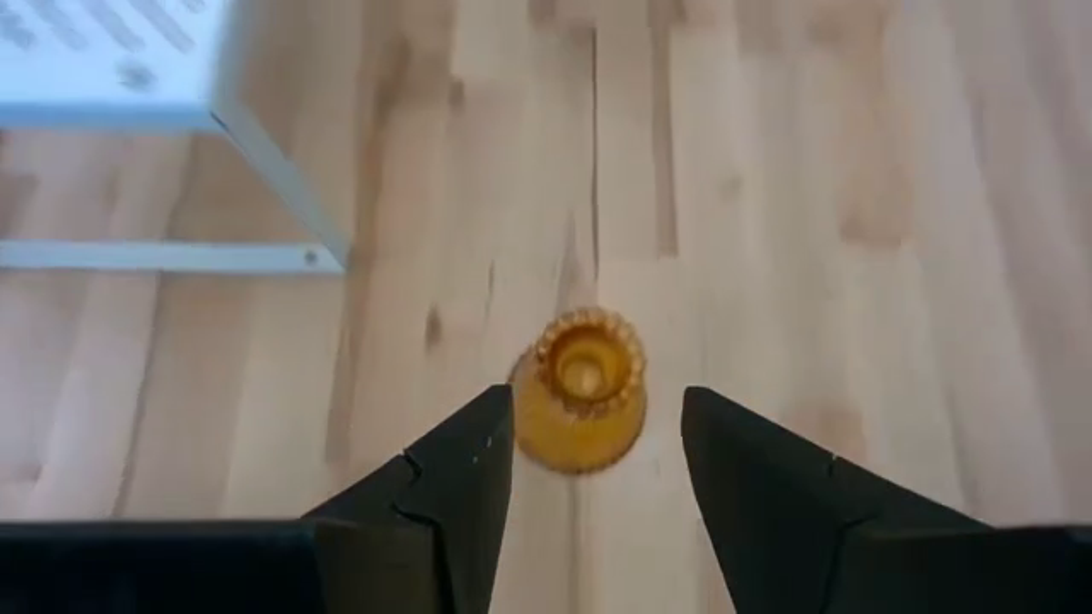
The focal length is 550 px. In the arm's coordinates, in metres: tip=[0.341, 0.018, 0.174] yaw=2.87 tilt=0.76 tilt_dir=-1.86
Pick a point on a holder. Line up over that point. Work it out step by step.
Holder: at (580, 388)
Spot straight below the gripper: (571, 490)
Error right in the image ≈ 0.000 m
Error up in the image ≈ 0.026 m
Image right, in the arm's axes = (cos(yaw), sin(yaw)) = (cos(2.87), sin(2.87)) = (-0.963, 0.268)
Image up, in the arm's axes = (-sin(yaw), cos(yaw)) = (-0.268, -0.963)
Move = error right × image right + error up × image up = 0.000 × (-0.963, 0.268) + 0.026 × (-0.268, -0.963) = (-0.007, -0.025) m
Target = tip + move = (0.341, 0.018) + (-0.007, -0.025) = (0.334, -0.007) m
Length of the move = √((-0.007)² + (-0.025)²) = 0.026 m
Lined up to begin with (within 0.02 m)? 0.026 ≥ 0.02, so no
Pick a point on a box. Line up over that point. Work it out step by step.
Box: at (120, 70)
Spot straight below the gripper: (571, 490)
Error right in the image ≈ -0.143 m
Error up in the image ≈ 0.111 m
Image right, in the arm's axes = (cos(yaw), sin(yaw)) = (cos(2.87), sin(2.87)) = (-0.963, 0.268)
Image up, in the arm's axes = (-sin(yaw), cos(yaw)) = (-0.268, -0.963)
Move = error right × image right + error up × image up = -0.143 × (-0.963, 0.268) + 0.111 × (-0.268, -0.963) = (0.108, -0.145) m
Target = tip + move = (0.341, 0.018) + (0.108, -0.145) = (0.449, -0.127) m
Length of the move = √(0.108² + (-0.145)²) = 0.181 m
Lined up to begin with (within 0.02 m)? 0.181 ≥ 0.02, so no
